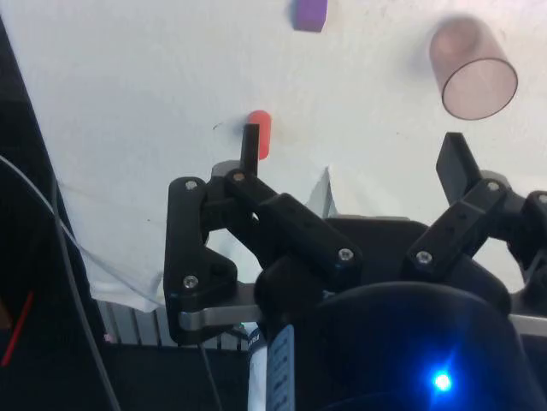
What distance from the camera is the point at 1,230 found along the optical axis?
171.5cm

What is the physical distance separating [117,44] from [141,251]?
36.0 centimetres

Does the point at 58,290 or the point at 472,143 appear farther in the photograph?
the point at 58,290

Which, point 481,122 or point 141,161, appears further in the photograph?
point 141,161

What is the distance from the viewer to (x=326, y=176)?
70.1 cm

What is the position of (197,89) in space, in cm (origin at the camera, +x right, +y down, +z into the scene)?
(-9.1, -14.5, 60.6)

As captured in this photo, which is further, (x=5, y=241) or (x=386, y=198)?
(x=5, y=241)

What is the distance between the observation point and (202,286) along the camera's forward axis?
5.55 inches

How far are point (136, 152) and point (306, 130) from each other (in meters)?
0.23

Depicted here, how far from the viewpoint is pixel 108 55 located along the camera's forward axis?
0.58 metres

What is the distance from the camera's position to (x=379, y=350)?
0.11 meters

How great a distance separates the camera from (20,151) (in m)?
1.58

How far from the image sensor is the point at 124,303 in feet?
2.99

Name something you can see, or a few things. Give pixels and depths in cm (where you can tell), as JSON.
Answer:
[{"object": "purple triangular block", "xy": [310, 13]}, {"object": "red cylinder", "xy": [261, 134]}, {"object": "translucent pink cup", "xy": [473, 68], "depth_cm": 51.4}]

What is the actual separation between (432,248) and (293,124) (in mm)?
517

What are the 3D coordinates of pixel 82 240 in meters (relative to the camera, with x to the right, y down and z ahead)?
(-0.301, 0.040, 0.817)

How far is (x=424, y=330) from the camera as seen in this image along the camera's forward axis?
110mm

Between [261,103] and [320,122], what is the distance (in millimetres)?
77
